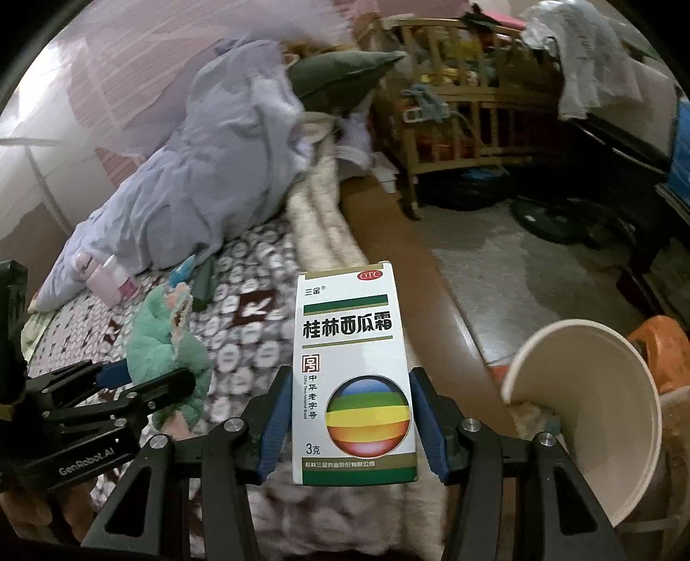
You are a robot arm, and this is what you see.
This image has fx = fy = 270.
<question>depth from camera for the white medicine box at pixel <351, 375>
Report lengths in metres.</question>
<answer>Maybe 0.106 m.</answer>
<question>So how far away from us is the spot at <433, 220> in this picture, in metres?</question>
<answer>Estimated at 1.014 m.</answer>
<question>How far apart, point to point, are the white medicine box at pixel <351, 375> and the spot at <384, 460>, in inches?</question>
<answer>Looks like 1.5 in.</answer>
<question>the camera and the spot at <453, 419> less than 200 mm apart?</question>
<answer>yes</answer>
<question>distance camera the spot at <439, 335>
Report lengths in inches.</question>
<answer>Somewhere near 7.9 in.</answer>
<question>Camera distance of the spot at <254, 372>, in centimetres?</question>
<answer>22.4 cm.</answer>
